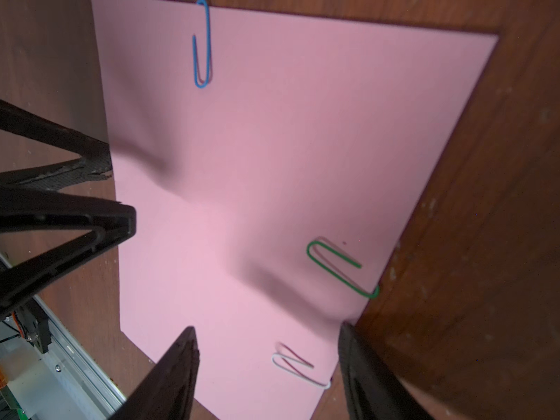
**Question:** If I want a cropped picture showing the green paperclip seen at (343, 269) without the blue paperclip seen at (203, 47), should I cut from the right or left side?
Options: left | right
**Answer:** left

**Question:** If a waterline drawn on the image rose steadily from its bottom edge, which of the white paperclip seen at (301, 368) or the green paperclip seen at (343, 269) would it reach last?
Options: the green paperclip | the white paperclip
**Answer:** the green paperclip

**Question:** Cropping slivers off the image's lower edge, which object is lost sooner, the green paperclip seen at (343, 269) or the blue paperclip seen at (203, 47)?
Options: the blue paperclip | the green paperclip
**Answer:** the green paperclip

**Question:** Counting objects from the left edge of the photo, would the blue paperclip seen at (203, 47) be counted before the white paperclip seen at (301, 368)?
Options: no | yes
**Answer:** yes

